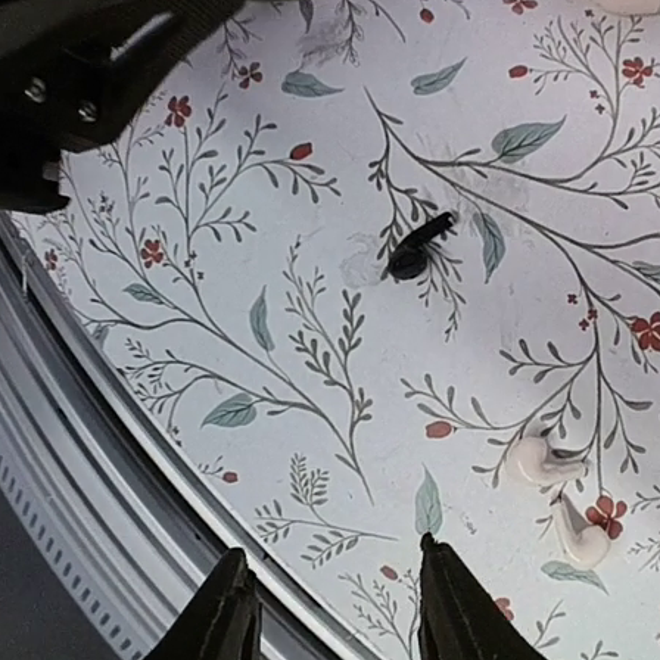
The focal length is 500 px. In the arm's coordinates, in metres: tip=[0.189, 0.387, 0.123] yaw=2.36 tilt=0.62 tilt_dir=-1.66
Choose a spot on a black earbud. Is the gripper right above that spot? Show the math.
Black earbud: at (408, 261)
Going straight down, the gripper lands at: (448, 447)
Gap right in the image ≈ -0.012 m
Gap up in the image ≈ 0.073 m
Image right, in the arm's axes = (cos(yaw), sin(yaw)) = (cos(2.36), sin(2.36)) = (-0.710, 0.704)
Image up, in the arm's axes = (-sin(yaw), cos(yaw)) = (-0.704, -0.710)
Move = gap right × image right + gap up × image up = -0.012 × (-0.710, 0.704) + 0.073 × (-0.704, -0.710) = (-0.043, -0.060) m
Target = tip + move = (0.189, 0.387) + (-0.043, -0.060) = (0.146, 0.327) m
Distance to move = √((-0.043)² + (-0.060)²) = 0.074 m
Lined up (within 0.02 m)? 0.074 ≥ 0.02, so no
